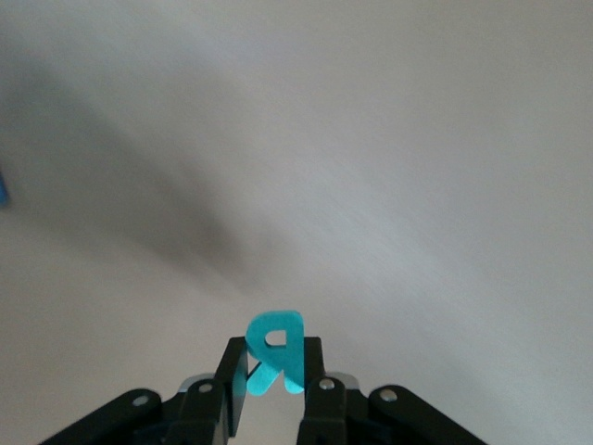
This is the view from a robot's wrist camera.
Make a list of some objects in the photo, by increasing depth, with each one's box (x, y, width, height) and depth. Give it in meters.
blue object: [246, 311, 58, 85], 0.151 m
blue object: [0, 174, 8, 32], 0.210 m

